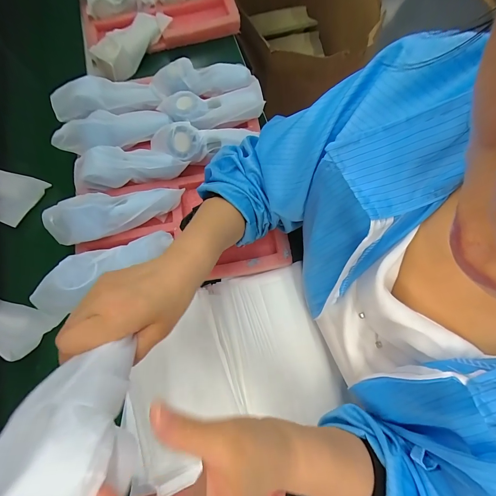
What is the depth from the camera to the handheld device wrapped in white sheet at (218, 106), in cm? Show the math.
Edge pixels: (157, 109), (262, 94)
Real size across the view ≈ 19.1 cm
Size in pixels = √((262 - 157)² + (109 - 94)²) = 106 px
Focal length ≈ 280 px
Depth = focal length × real size / size in pixels = 280 × 19.1 / 106 = 50.5 cm
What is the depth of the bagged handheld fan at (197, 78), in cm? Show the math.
Edge pixels: (152, 77), (255, 78)
Real size across the view ≈ 19.2 cm
Size in pixels = √((255 - 152)² + (78 - 77)²) = 103 px
Depth = focal length × real size / size in pixels = 280 × 19.2 / 103 = 52.2 cm
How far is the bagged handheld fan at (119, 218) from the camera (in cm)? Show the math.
Edge pixels: (44, 226), (184, 190)
Real size across the view ≈ 22.9 cm
Size in pixels = √((184 - 44)² + (226 - 190)²) = 145 px
Depth = focal length × real size / size in pixels = 280 × 22.9 / 145 = 44.2 cm
